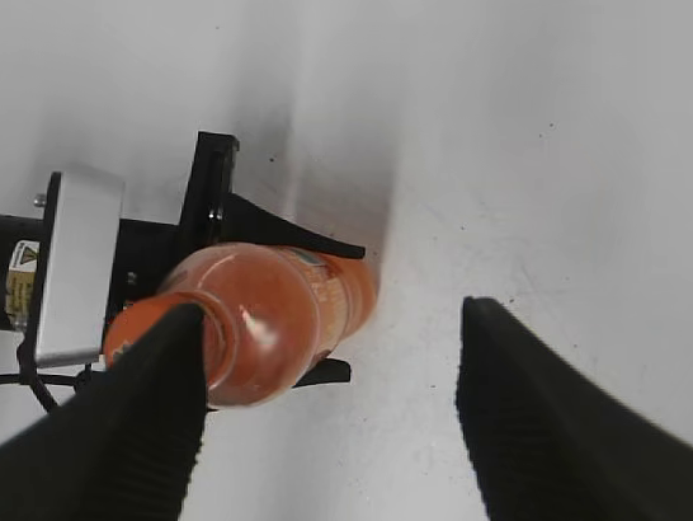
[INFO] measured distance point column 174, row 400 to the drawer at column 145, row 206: not in view
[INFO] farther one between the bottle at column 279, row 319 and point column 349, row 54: point column 349, row 54
